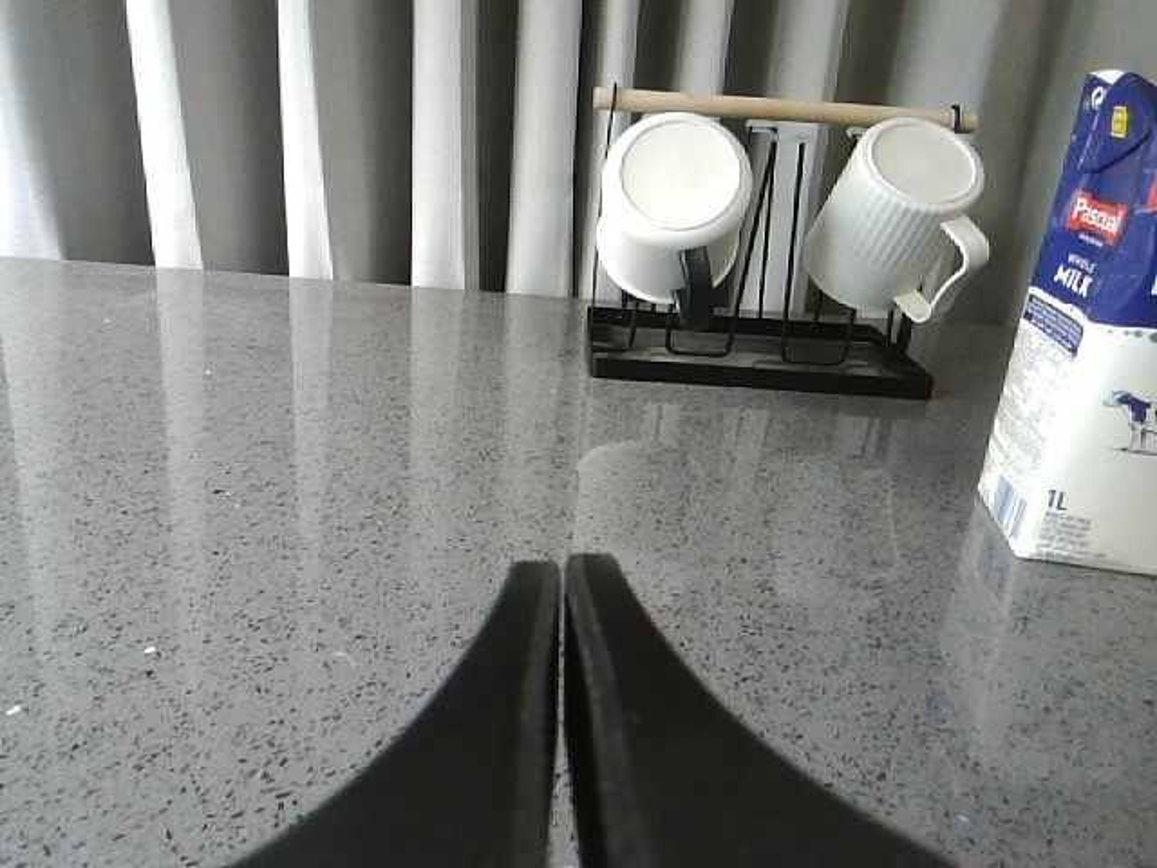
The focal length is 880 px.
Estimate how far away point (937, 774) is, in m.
0.262
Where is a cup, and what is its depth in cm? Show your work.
Pixel: (910, 181)
Opposite edges: (863, 308), (957, 138)
Apparent span = sqrt((957 - 863)^2 + (308 - 138)^2) = 194 px
True span ≈ 11.4 cm
Distance from the camera = focal length * true span / apparent span = 880 * 11.4 / 194 = 51.7 cm
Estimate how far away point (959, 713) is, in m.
0.289
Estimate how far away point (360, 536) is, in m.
0.367
